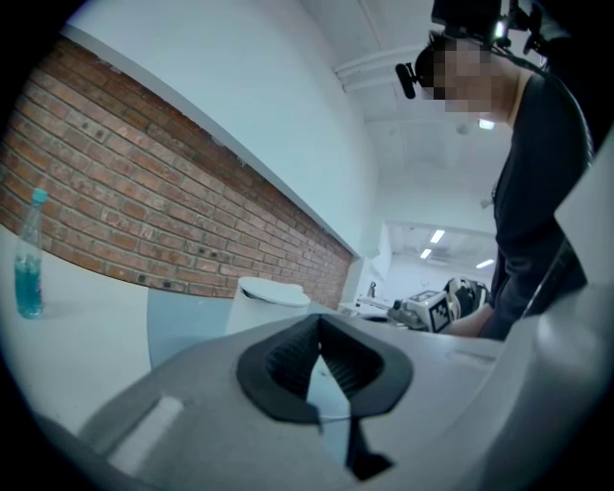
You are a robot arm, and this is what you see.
Q1. Can you estimate how far the spot at column 317, row 235 is from the kettle @ column 270, row 302 (m)?
A1. 1.08

Q2. Camera distance of the kettle @ column 270, row 302 (m)?
A2. 0.20

Q3. Give me the depth of the spot at column 240, row 152. In m, please.
A3. 0.54

Q4. Quick one: the spot at column 358, row 287 nearer the lens than the spot at column 317, row 235? Return a boolean.
A4. false

Q5. Depth order question: does the spot at column 358, row 163 come after the spot at column 345, row 257 going away from the camera? Return a boolean.
A5. false

